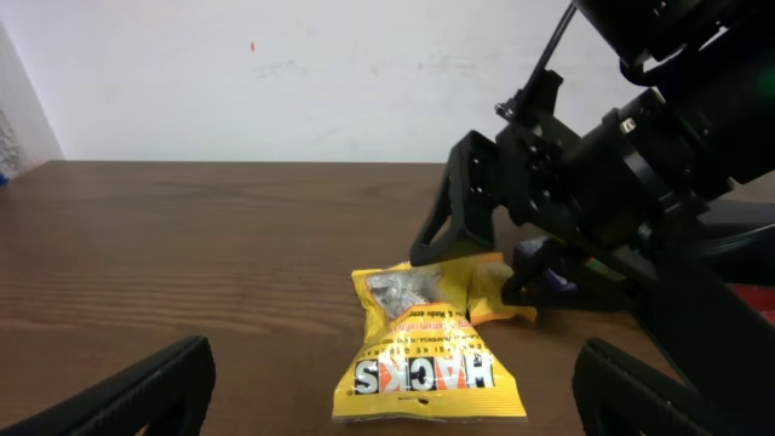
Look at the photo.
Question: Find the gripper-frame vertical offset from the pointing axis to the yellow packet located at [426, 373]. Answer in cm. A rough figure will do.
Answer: The TCP, moving up or down in gripper coordinates to center on the yellow packet located at [426, 373], needs to go 12cm down.

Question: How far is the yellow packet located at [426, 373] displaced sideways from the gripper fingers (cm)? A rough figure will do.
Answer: The left/right displacement of the yellow packet located at [426, 373] relative to the tool tip is 2cm right.

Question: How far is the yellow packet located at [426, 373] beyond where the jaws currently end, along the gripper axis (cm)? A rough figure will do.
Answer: In the gripper's forward direction, the gap from the tips to the yellow packet located at [426, 373] measures 11cm.

